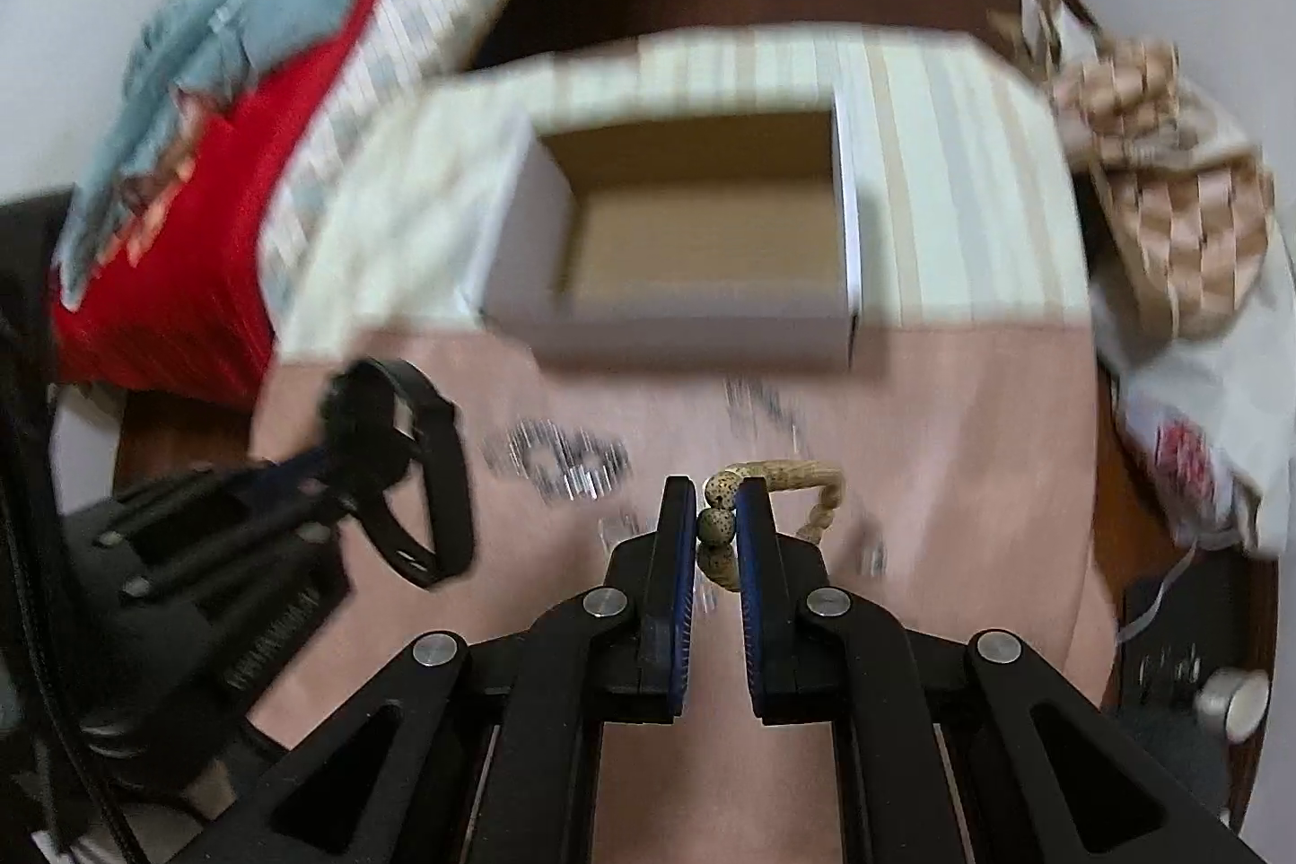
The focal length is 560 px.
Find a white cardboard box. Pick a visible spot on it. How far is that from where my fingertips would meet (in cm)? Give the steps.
Where the fingertips would meet: at (718, 503), depth: about 12.9 cm
White cardboard box: at (661, 242), depth: about 32.6 cm
Ahead = object depth - fingertip depth = 32.6 - 12.9 = 19.7 cm
Right of the fingertips: about -3.3 cm
Down from the fingertips: about -10.1 cm
Distance = sqrt(ahead^2 + right^2 + down^2) = sqrt(19.7^2 + (-3.3)^2 + (-10.1)^2) = 22.4 cm
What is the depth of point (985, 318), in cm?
27.4
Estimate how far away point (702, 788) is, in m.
0.212
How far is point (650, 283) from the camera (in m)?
0.318
